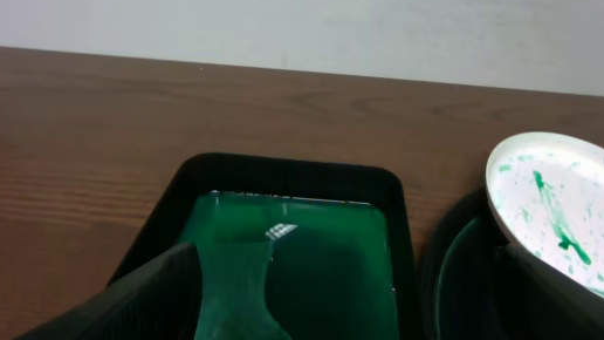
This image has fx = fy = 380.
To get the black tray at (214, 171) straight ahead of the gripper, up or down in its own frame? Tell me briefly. It's down.
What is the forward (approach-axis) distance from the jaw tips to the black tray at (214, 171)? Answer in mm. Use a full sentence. In the gripper's forward direction, the gap from the tips to the black tray at (214, 171) measures 209 millimetres.
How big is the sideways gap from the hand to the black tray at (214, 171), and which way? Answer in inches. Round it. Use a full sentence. In the left-right direction, the black tray at (214, 171) is displaced from the claw by 5 inches to the left.
